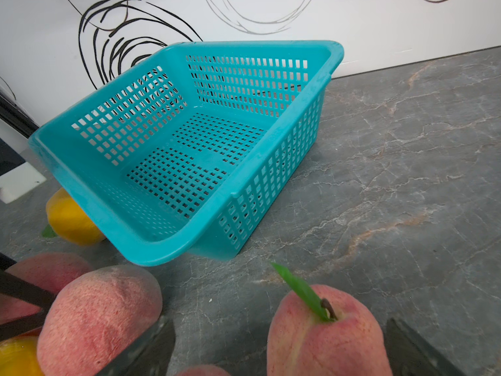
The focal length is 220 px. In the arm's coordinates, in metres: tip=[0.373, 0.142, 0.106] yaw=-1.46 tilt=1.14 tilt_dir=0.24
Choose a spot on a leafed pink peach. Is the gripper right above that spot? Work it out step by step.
Leafed pink peach: at (326, 337)
Spot straight below the gripper: (301, 317)
Gap right in the picture ~ 0.014 m
Gap up in the picture ~ -0.010 m
Picture right, in the arm's axes = (cos(yaw), sin(yaw)) = (cos(-1.46), sin(-1.46)) = (0.111, -0.994)
Picture up, in the arm's axes = (-sin(yaw), cos(yaw)) = (0.994, 0.111)
Move = gap right * picture right + gap up * picture up = 0.014 * (0.111, -0.994) + (-0.010) * (0.994, 0.111) = (-0.008, -0.015) m
New position = tip + move = (0.373, 0.142) + (-0.008, -0.015) = (0.365, 0.127) m
Distance to move = sqrt((-0.008)**2 + (-0.015)**2) = 0.017 m
Lined up (within 0.02 m)? 0.017 < 0.02, so yes
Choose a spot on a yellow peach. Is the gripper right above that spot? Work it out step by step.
Yellow peach: at (70, 220)
Spot straight below the gripper: (301, 317)
Gap right in the picture ~ -0.265 m
Gap up in the picture ~ 0.098 m
Picture right, in the arm's axes = (cos(yaw), sin(yaw)) = (cos(-1.46), sin(-1.46)) = (0.111, -0.994)
Picture up, in the arm's axes = (-sin(yaw), cos(yaw)) = (0.994, 0.111)
Move = gap right * picture right + gap up * picture up = -0.265 * (0.111, -0.994) + 0.098 * (0.994, 0.111) = (0.068, 0.274) m
New position = tip + move = (0.373, 0.142) + (0.068, 0.274) = (0.441, 0.416) m
Distance to move = sqrt(0.068**2 + 0.274**2) = 0.282 m
Lined up (within 0.02 m)? 0.282 >= 0.02, so no
